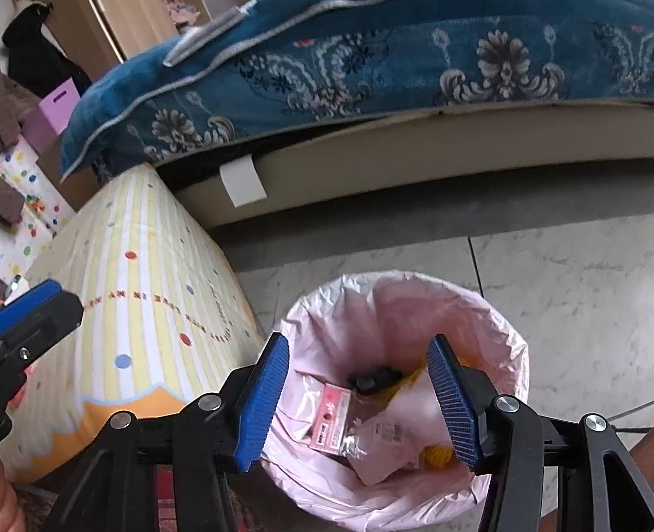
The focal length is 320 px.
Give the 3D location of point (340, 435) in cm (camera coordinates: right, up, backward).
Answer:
(1.2, -20.0, -33.7)

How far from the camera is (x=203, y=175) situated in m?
0.61

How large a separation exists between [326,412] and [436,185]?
63.3 cm

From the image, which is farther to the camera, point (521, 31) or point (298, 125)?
point (298, 125)

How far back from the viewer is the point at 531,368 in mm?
441

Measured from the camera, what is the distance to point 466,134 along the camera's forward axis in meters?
0.51

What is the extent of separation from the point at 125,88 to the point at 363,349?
1.922ft

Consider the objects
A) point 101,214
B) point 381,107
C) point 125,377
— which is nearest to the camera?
point 125,377

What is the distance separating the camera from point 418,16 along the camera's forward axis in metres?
0.33

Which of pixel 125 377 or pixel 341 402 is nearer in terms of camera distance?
pixel 125 377

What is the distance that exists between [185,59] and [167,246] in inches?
11.70

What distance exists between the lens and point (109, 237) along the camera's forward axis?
332mm

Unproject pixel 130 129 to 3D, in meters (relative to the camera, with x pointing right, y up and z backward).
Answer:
(-0.403, 0.269, -0.507)

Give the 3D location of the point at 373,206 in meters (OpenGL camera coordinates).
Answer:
(0.118, 0.153, -0.800)

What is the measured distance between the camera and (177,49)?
370 millimetres

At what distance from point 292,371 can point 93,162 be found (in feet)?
2.18

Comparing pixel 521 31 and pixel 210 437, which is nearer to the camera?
pixel 210 437

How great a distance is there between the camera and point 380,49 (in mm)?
381

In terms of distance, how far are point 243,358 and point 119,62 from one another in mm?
1611

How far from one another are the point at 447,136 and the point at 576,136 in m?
0.28

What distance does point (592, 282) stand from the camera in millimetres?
472

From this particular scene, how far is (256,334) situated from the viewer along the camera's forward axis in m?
0.56

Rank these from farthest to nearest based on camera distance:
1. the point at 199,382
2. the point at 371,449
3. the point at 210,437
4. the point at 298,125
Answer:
the point at 298,125, the point at 371,449, the point at 199,382, the point at 210,437
